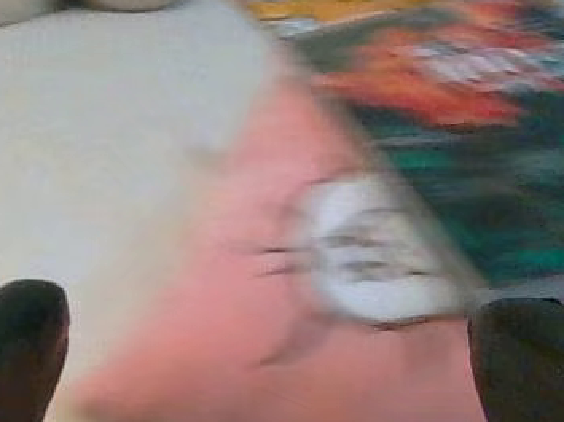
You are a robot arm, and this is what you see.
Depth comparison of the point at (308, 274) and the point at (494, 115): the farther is the point at (494, 115).
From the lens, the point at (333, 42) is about 351 mm away.
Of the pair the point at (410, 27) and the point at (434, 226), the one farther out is the point at (410, 27).
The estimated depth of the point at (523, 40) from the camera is 341 mm.
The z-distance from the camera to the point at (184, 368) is 218 mm.
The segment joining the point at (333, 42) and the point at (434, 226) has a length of 152 mm.
